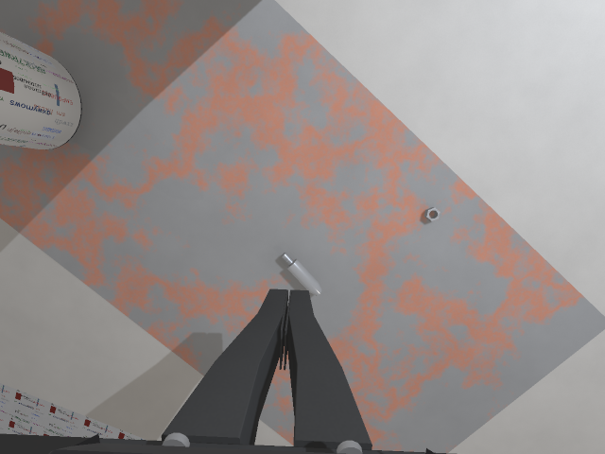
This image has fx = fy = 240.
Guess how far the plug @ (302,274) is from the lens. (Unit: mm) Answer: 202
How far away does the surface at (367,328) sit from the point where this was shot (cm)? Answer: 21.9
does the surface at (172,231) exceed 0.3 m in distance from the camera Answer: no
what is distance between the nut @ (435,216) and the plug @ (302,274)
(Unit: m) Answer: 0.119
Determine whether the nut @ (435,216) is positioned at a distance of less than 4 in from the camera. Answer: no
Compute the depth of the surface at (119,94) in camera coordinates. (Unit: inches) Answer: 7.7
